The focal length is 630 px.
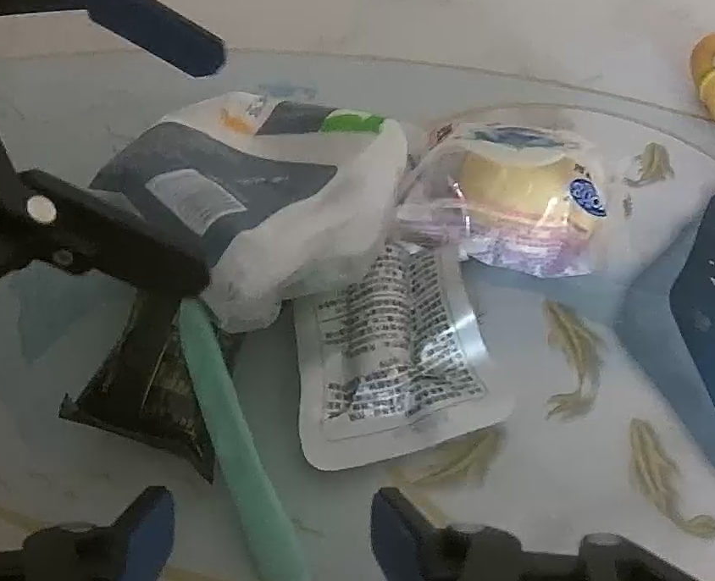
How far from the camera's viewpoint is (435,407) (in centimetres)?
20.2

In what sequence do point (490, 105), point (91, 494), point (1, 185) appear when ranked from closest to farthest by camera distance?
point (1, 185), point (91, 494), point (490, 105)

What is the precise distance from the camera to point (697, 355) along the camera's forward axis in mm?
223

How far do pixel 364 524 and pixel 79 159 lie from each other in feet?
0.77

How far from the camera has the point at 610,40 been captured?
1.235 ft

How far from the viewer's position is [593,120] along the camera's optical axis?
315 millimetres

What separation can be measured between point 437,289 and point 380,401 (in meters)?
0.04

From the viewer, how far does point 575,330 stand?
0.755ft

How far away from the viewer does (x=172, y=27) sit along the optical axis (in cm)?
20.7

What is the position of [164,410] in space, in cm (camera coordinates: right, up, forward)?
(-5.8, -3.6, 18.3)

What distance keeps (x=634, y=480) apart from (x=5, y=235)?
19.9 centimetres

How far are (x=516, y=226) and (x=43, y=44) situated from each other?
1.198 feet

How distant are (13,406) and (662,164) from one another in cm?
31.8

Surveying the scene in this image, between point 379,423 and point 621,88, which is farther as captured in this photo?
point 621,88

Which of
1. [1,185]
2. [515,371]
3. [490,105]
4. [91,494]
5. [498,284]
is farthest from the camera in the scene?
[490,105]

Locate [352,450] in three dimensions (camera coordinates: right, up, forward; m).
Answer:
(-0.001, -0.050, 0.193)

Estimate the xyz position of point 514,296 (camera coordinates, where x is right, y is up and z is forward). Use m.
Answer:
(0.061, -0.001, 0.240)

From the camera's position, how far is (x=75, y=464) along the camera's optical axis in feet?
0.64

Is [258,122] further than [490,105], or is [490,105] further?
[490,105]

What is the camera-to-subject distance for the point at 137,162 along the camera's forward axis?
8.32 inches

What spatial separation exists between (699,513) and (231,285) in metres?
0.17

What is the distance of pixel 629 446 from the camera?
0.654 feet

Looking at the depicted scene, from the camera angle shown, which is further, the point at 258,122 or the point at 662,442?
the point at 258,122
